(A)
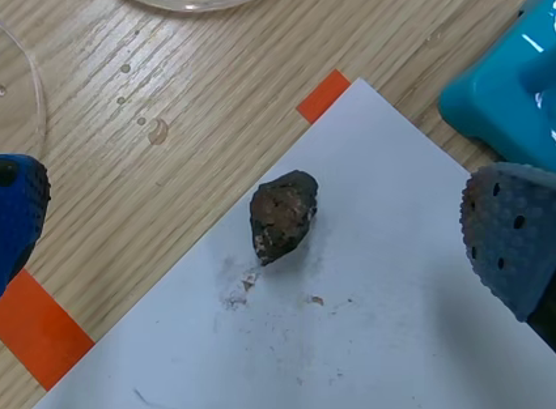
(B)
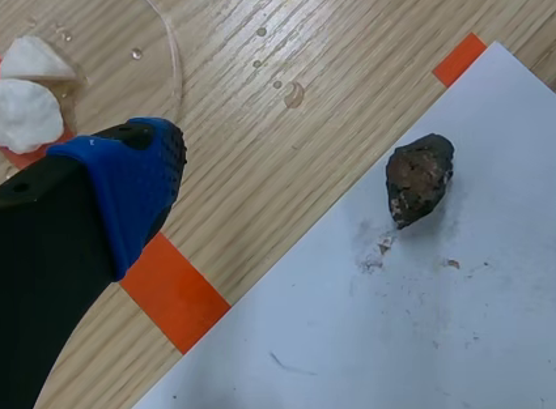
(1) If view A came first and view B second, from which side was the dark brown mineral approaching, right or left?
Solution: left
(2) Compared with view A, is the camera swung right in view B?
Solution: no
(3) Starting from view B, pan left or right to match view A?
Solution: right
